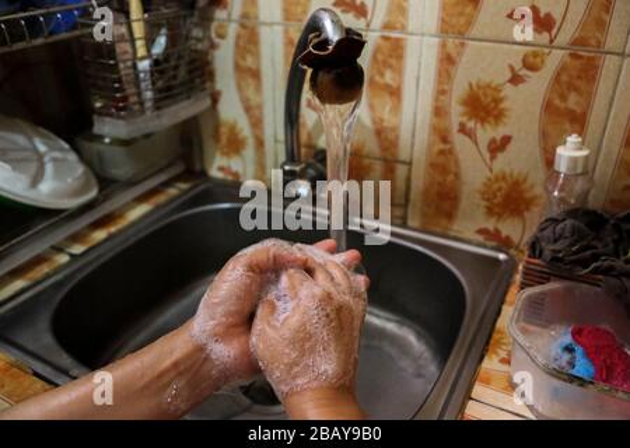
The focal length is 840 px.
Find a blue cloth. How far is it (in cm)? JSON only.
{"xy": [571, 357], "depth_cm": 77.7}
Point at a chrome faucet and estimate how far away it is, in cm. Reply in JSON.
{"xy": [317, 46], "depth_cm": 82.5}
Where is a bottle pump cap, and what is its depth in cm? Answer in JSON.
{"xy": [571, 157], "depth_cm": 86.3}
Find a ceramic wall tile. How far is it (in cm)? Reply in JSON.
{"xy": [499, 130], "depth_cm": 94.4}
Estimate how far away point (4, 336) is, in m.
0.866
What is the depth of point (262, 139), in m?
1.109
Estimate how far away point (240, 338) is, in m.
0.818
